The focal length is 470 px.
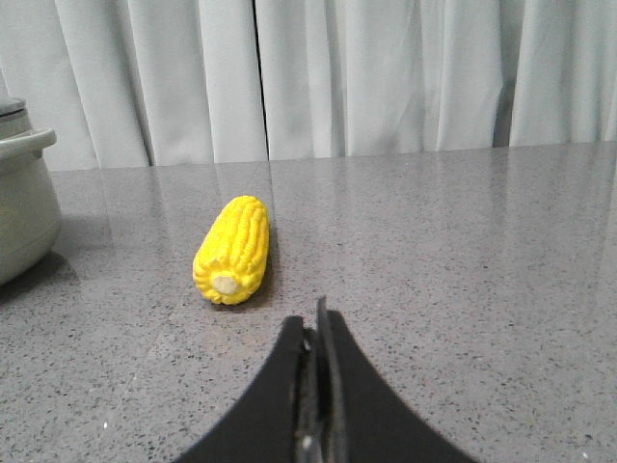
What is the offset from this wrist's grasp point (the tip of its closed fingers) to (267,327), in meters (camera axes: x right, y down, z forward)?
(-0.028, 0.039, 0.200)

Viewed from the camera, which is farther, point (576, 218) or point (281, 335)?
point (576, 218)

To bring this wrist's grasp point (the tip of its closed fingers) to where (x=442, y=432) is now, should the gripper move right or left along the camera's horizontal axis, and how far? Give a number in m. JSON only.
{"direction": "right", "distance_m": 0.061}

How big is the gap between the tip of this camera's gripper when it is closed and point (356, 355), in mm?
27

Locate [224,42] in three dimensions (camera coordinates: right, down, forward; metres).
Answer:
(-0.121, -0.264, 0.712)

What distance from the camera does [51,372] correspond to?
28.6 cm

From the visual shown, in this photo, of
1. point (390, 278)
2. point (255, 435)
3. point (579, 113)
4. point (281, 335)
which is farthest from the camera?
point (579, 113)

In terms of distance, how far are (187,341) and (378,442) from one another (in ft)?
0.861

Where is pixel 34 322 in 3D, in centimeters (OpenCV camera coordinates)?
(-19.5, 7.3, 34.4)

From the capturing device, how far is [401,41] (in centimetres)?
69.7

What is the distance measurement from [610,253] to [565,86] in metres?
0.428

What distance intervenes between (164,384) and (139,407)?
20 mm

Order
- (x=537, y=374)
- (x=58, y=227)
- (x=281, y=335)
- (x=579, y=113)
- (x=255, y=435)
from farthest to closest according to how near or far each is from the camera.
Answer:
1. (x=579, y=113)
2. (x=58, y=227)
3. (x=537, y=374)
4. (x=281, y=335)
5. (x=255, y=435)

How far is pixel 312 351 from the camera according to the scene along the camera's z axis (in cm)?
9.4

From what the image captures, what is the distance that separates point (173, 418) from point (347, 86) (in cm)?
58.5

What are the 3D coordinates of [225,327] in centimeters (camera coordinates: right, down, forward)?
(-5.4, 7.2, 32.0)

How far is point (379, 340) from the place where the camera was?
0.968 ft

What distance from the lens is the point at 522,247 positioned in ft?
1.333

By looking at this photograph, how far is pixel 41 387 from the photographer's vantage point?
0.274 meters

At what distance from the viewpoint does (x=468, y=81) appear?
713 mm

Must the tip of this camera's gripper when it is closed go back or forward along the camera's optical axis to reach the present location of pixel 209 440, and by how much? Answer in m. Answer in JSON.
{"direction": "back", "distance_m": 0.050}

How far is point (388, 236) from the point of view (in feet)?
1.473

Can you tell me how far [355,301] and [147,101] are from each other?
55.4cm

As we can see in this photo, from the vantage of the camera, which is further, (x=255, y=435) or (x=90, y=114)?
(x=90, y=114)

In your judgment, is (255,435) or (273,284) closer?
(255,435)

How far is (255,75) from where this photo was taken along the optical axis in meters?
0.731

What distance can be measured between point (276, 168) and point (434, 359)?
0.497 metres
